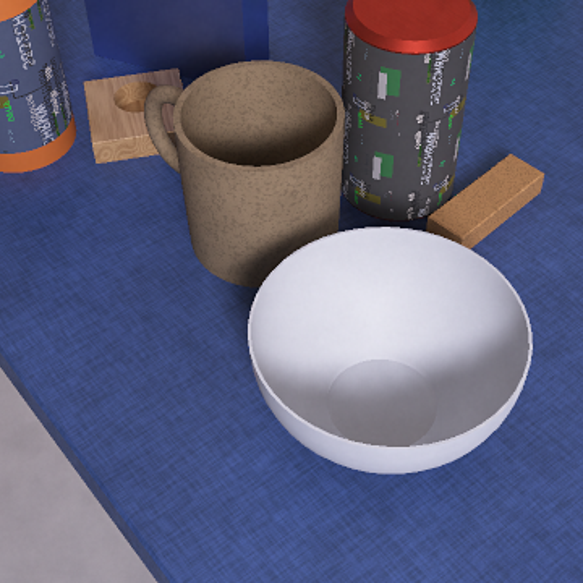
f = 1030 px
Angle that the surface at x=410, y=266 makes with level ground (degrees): 72
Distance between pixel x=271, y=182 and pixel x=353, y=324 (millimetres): 84
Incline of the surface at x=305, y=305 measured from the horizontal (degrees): 61
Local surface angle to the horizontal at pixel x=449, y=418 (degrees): 37
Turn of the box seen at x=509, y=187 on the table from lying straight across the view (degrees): 44
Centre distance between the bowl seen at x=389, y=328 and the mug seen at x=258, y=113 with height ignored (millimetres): 132
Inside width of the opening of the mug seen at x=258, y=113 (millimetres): 78
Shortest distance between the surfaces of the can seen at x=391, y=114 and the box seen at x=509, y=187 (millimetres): 6
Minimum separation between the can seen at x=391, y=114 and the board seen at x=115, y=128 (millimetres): 91
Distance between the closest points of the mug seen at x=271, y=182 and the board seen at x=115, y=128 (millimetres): 26
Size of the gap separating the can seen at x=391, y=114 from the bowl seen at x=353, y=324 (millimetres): 60
